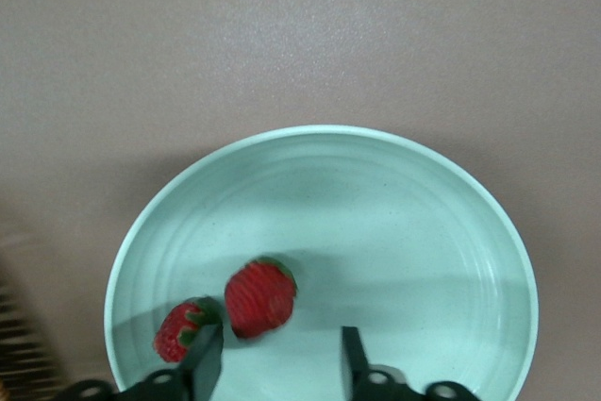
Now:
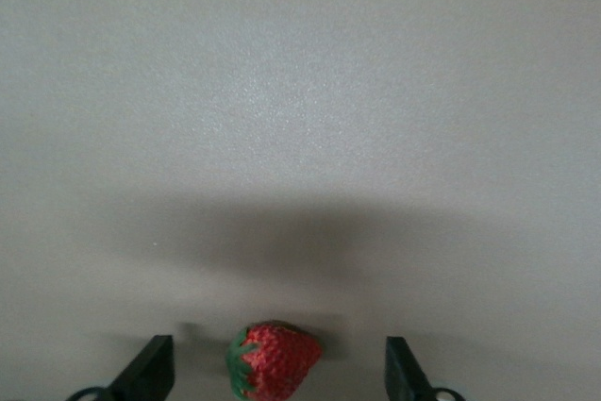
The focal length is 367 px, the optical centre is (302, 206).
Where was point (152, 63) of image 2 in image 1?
out of view
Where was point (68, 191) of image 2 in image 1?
out of view
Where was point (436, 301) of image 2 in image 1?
out of view
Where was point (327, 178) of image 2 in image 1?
out of view
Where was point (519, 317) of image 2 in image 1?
out of view
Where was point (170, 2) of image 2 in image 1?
out of view
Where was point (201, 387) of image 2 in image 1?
out of view
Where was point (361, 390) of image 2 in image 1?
out of view
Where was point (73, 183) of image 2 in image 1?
out of view
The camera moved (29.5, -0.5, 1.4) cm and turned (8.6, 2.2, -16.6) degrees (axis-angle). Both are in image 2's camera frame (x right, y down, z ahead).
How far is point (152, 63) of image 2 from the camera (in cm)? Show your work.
Same point in image 1: out of view, so can't triangulate
Estimated depth ≈ 15.0 cm
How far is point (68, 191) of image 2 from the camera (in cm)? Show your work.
Same point in image 1: out of view, so can't triangulate
Estimated depth ≈ 15.6 cm
